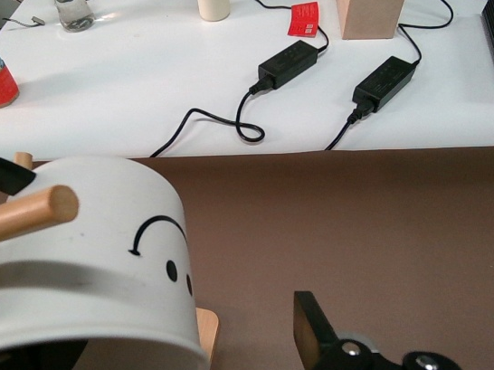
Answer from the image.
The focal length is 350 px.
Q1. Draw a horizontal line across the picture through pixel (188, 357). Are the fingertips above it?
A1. Yes.

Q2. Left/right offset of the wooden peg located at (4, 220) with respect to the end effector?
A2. That's 0.043 meters to the left.

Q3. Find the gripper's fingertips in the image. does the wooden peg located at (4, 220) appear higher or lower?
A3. The wooden peg located at (4, 220) is higher in the image.

